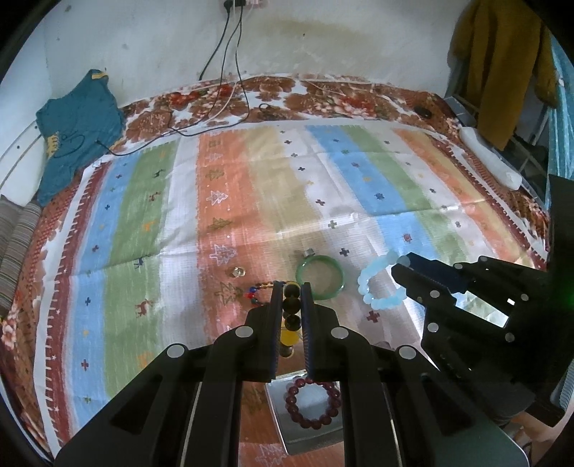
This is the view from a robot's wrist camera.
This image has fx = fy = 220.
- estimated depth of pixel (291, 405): 207 mm
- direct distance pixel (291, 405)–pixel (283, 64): 1062 mm
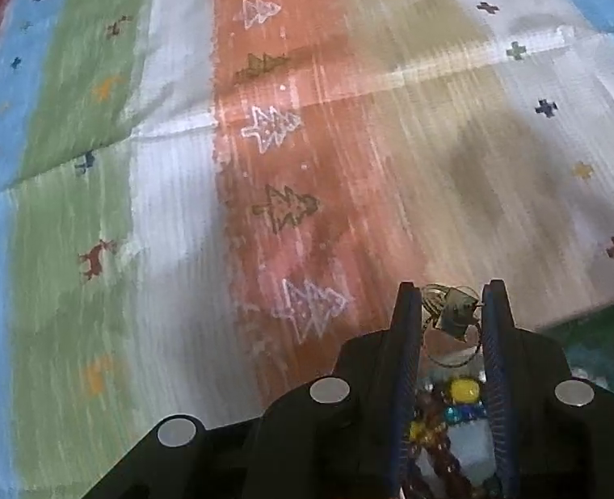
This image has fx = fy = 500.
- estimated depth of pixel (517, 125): 304 mm
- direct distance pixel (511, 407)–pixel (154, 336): 248 mm
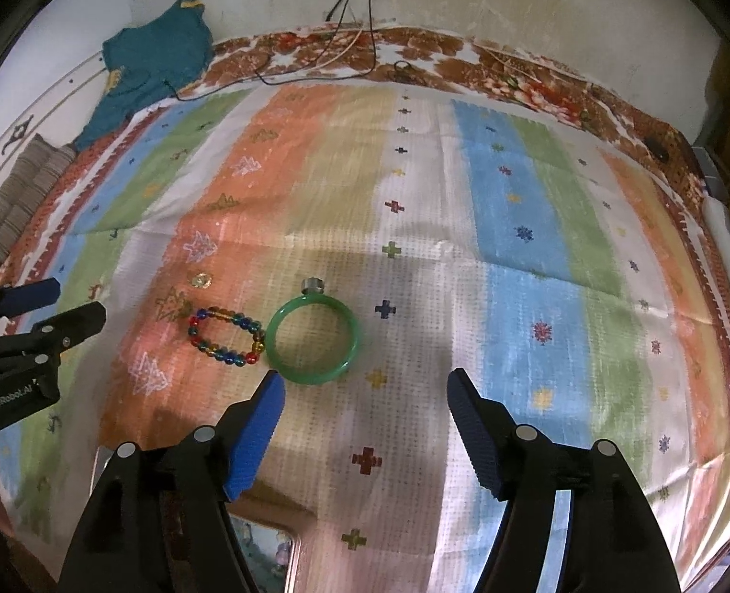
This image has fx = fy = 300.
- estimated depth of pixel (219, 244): 264 mm
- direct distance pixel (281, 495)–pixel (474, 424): 153 mm
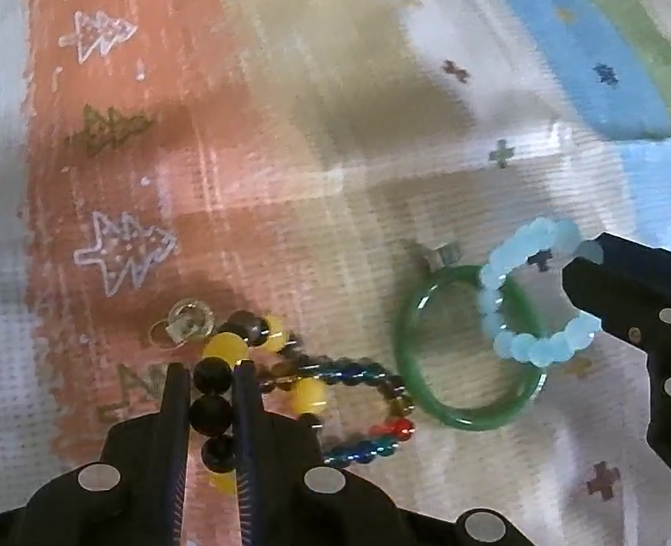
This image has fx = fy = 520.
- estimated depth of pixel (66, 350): 179 mm
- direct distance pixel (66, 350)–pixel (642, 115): 379 mm
